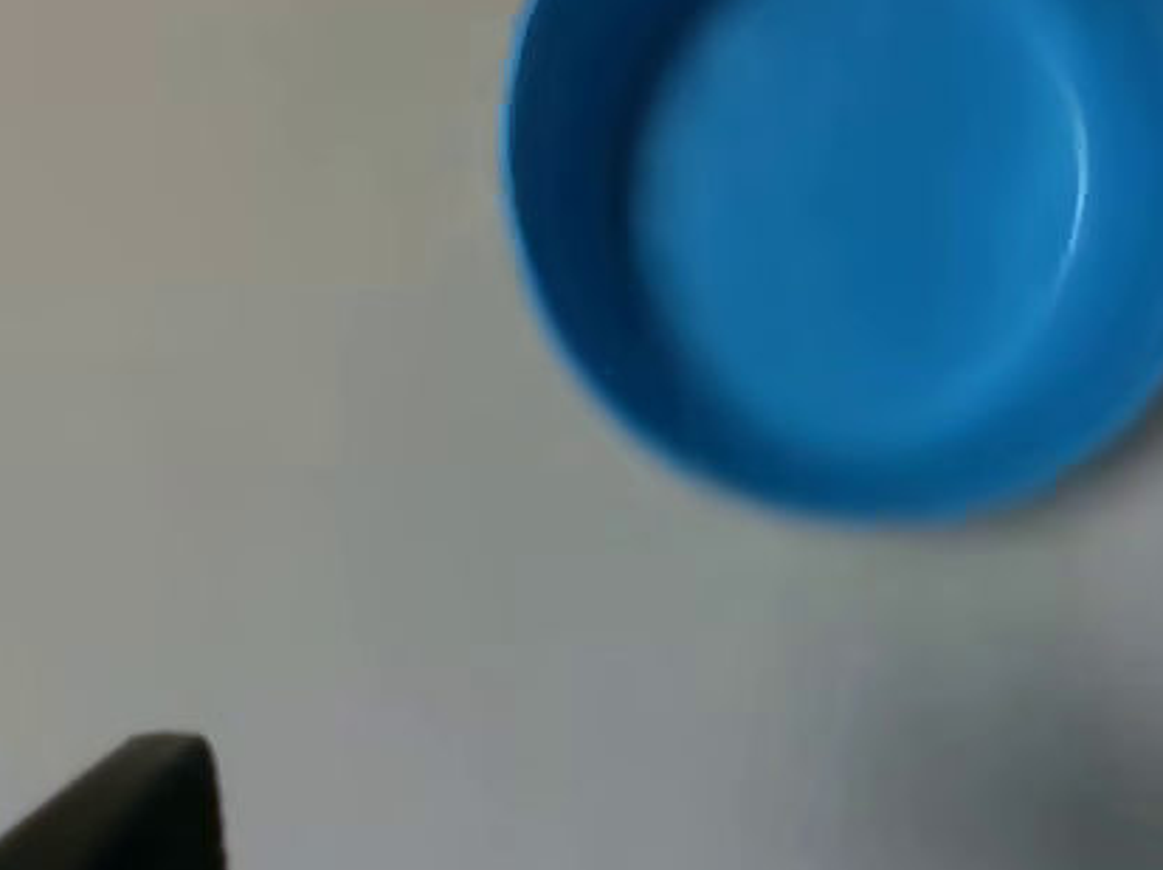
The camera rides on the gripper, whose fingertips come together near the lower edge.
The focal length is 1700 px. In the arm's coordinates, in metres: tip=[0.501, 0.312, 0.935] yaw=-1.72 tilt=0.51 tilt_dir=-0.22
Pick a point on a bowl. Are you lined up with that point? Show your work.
Bowl: pixel (879, 108)
Spot straight below the gripper: (687, 700)
Gap right in the picture ≈ 0.034 m
Gap up in the picture ≈ 0.104 m
Picture right, in the arm's axes = (cos(yaw), sin(yaw)) = (cos(-1.72), sin(-1.72)) = (-0.149, -0.989)
Picture up, in the arm's axes = (-sin(yaw), cos(yaw)) = (0.989, -0.149)
Move = gap right · picture right + gap up · picture up = 0.034 · (-0.149, -0.989) + 0.104 · (0.989, -0.149) = (0.098, -0.049) m
Goal = tip + move = (0.501, 0.312) + (0.098, -0.049) = (0.599, 0.263) m
Length of the move = √(0.098² + (-0.049)²) = 0.110 m
Lined up (within 0.02 m)? 0.110 ≥ 0.02, so no
